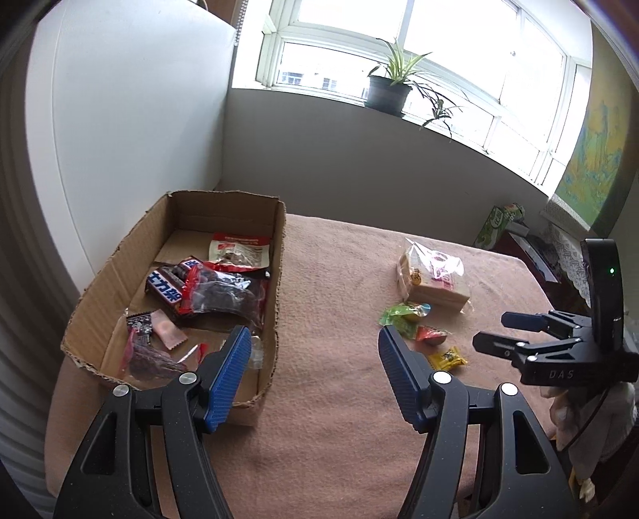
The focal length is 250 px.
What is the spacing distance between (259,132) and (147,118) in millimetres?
468

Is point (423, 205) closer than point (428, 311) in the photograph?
No

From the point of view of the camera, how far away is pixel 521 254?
717 mm

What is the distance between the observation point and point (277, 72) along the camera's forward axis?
1101 mm

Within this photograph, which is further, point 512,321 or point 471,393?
point 512,321

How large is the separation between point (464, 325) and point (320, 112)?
0.687m

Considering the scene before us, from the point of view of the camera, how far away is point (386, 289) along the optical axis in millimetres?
317

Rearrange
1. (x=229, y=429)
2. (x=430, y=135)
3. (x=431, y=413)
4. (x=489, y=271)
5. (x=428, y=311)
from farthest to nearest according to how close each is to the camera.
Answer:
(x=430, y=135) > (x=489, y=271) > (x=428, y=311) > (x=229, y=429) > (x=431, y=413)

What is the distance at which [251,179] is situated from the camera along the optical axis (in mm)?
786

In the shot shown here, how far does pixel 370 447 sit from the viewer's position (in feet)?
0.524

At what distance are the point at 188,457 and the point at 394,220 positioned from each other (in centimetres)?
96.3

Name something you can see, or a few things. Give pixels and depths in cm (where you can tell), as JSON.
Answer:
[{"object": "dark bar", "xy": [166, 290], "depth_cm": 21.5}, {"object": "red-edged bag", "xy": [224, 296], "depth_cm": 21.0}, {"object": "bagged bread loaf", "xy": [435, 276], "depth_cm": 30.0}, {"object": "white cabinet", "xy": [120, 140], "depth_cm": 21.7}, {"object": "cardboard box", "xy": [275, 256]}, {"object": "yellow candy", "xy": [447, 357], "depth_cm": 23.3}]

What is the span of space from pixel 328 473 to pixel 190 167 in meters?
0.608

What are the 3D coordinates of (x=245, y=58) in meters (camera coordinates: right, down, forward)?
(-0.229, -0.684, 0.577)

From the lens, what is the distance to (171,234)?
12.03 inches

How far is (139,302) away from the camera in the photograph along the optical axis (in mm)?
216

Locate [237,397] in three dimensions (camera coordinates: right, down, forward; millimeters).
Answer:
(-63, 107, 171)

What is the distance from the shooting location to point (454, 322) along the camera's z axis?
29.1cm
